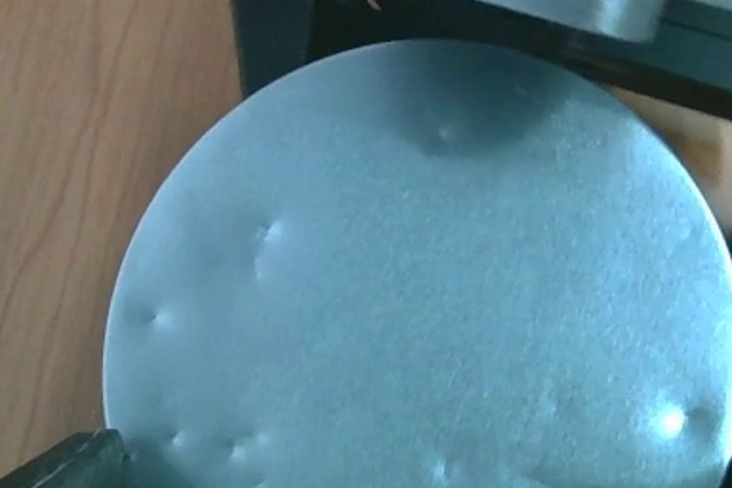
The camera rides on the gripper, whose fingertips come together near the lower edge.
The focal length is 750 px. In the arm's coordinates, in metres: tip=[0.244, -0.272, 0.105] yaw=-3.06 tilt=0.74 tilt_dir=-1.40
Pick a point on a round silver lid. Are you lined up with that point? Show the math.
Round silver lid: at (427, 357)
Where the gripper would land, going straight down: (419, 482)
Error right in the image: about 0.002 m
Error up in the image: about 0.015 m
Image right, in the arm's axes = (cos(yaw), sin(yaw)) = (cos(-3.06), sin(-3.06)) = (-0.997, -0.082)
Image up, in the arm's axes = (-sin(yaw), cos(yaw)) = (0.082, -0.997)
Move = error right * image right + error up * image up = 0.002 * (-0.997, -0.082) + 0.015 * (0.082, -0.997) = (-0.001, -0.015) m
Target = tip + move = (0.244, -0.272) + (-0.001, -0.015) = (0.243, -0.287) m
Length of the move = sqrt((-0.001)^2 + (-0.015)^2) = 0.015 m
Lined up (within 0.02 m)? 0.015 < 0.02, so yes
